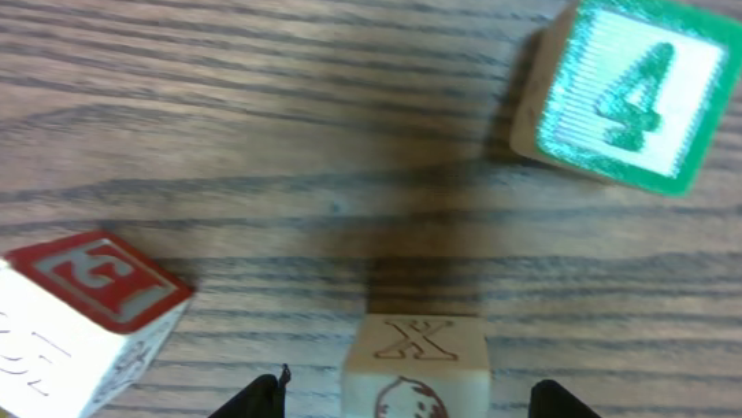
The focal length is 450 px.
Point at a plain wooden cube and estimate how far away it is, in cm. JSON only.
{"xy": [416, 378], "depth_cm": 8.5}
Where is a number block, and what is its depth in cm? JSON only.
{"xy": [638, 63], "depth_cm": 7.4}
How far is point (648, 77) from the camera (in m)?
0.074
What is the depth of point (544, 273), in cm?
11.4
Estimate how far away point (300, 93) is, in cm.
10.7
